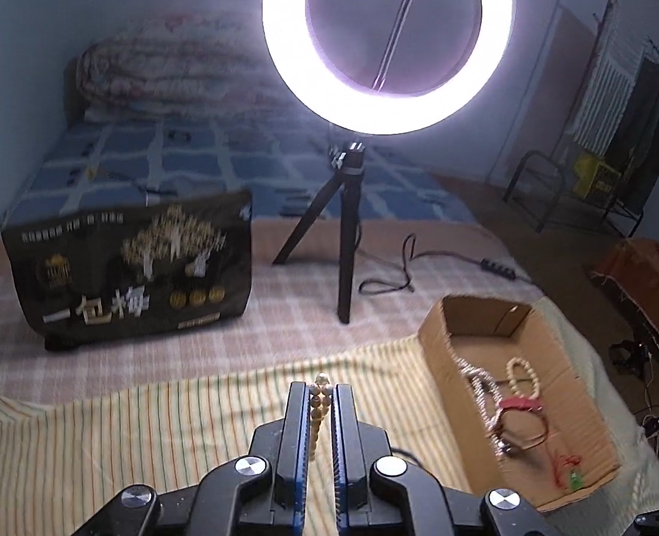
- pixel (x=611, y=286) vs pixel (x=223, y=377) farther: Pixel (x=611, y=286)
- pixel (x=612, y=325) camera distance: 50.3 inches
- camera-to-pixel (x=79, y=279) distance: 11.0 inches
